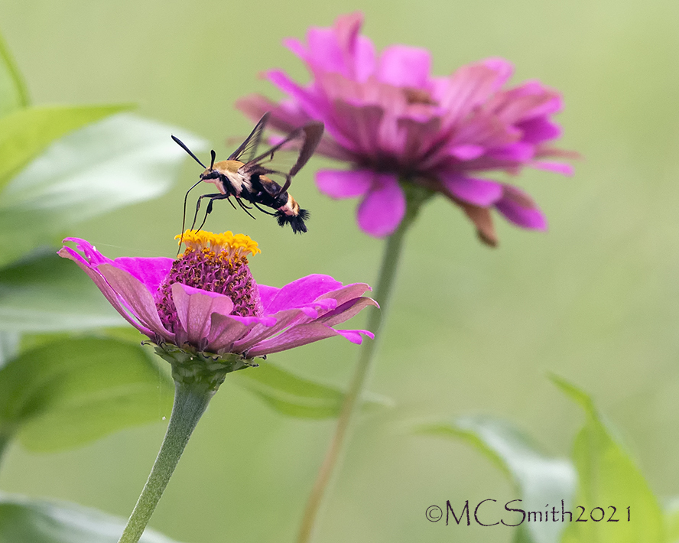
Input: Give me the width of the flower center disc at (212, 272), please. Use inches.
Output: about 0.9 inches
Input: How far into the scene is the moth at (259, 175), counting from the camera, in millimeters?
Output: about 239 millimeters
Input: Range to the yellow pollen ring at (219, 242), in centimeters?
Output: about 24.4 centimeters
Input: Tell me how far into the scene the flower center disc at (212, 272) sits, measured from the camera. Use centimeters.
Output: about 24.0 centimeters
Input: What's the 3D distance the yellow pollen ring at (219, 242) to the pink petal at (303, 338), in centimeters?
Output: about 3.8 centimeters
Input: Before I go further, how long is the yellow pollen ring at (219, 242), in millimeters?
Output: about 19 millimeters
